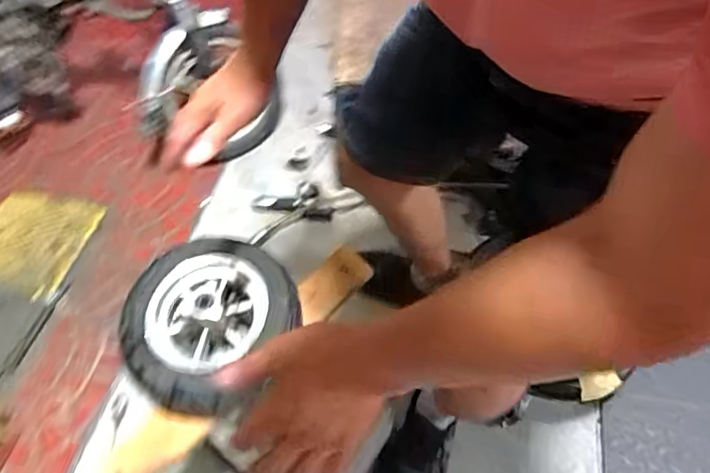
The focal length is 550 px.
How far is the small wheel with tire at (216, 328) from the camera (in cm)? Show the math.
Edge pixels: (118, 324), (301, 324)
Actual size ≈ 25.7 cm
Apparent size = 301 - 118 = 183 px
Depth = focal length · actual size / apparent size = 550 · 25.7 / 183 = 77.2 cm
